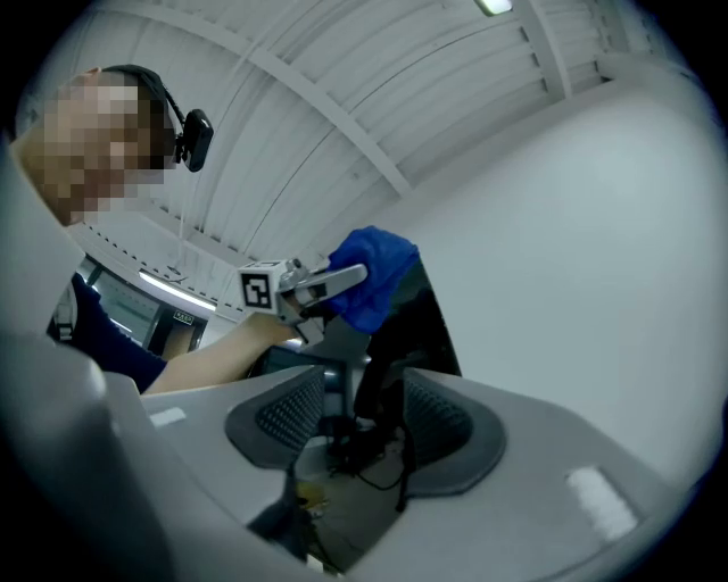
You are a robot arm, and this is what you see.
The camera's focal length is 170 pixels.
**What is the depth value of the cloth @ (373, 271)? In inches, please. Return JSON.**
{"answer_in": 9.1}

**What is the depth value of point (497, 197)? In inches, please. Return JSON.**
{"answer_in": 27.1}

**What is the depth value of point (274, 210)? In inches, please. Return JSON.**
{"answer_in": 56.1}

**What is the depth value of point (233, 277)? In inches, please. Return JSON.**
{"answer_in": 83.2}

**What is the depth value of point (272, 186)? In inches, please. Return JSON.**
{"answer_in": 48.8}

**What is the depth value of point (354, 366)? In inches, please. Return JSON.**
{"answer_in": 13.3}

